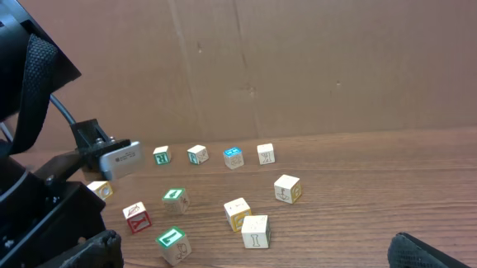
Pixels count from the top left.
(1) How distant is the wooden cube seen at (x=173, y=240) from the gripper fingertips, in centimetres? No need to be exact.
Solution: The fingertips are 27 centimetres from the wooden cube seen at (x=173, y=240).
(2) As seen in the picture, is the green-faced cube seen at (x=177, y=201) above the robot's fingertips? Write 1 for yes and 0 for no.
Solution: 1.
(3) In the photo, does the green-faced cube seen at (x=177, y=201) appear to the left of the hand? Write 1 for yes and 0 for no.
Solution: 1
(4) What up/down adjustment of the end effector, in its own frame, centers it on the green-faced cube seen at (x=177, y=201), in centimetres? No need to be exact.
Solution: The gripper's vertical error to the green-faced cube seen at (x=177, y=201), expressed in its own frame, is 18 centimetres down.
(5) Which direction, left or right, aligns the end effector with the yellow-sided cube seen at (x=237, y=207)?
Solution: Confirmed: left.
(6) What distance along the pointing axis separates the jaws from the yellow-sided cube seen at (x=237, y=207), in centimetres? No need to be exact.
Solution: Close to 23 centimetres.
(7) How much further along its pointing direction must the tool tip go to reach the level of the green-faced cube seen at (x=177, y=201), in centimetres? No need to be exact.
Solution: 27 centimetres.
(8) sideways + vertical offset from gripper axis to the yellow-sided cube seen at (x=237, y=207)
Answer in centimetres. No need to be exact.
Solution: In gripper coordinates, pointing the fingers straight at the yellow-sided cube seen at (x=237, y=207) calls for a shift of 4 centimetres to the left and 16 centimetres down.
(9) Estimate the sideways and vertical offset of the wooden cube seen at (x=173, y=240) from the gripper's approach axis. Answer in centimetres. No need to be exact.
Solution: Aligning the claw with the wooden cube seen at (x=173, y=240) in gripper coordinates takes 11 centimetres to the left and 17 centimetres down.
